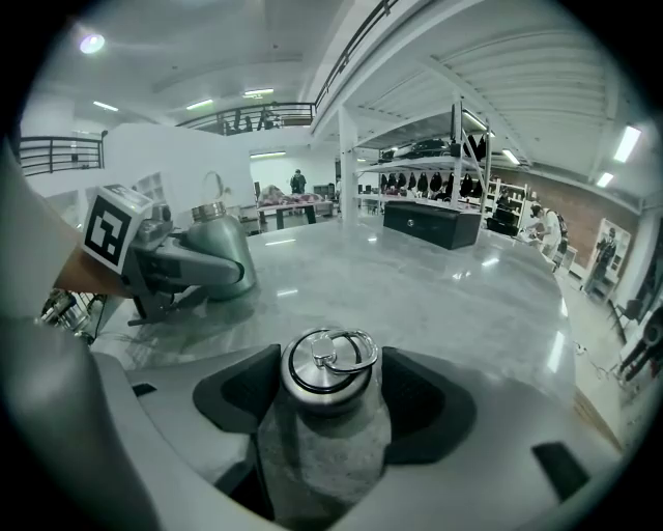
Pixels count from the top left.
the point at [206, 217] distance from viewpoint (centimeters): 15
the point at [400, 285] depth value (centimeters): 20
range offset the point at [329, 213] behind the point at [374, 129] (centimeters): 293
nearest to cam (the point at [333, 207]|the point at [341, 126]): point at [341, 126]
the point at [348, 195] depth (centimeters): 273
measured distance the point at [374, 129] to the point at [341, 126] (centimeters): 218
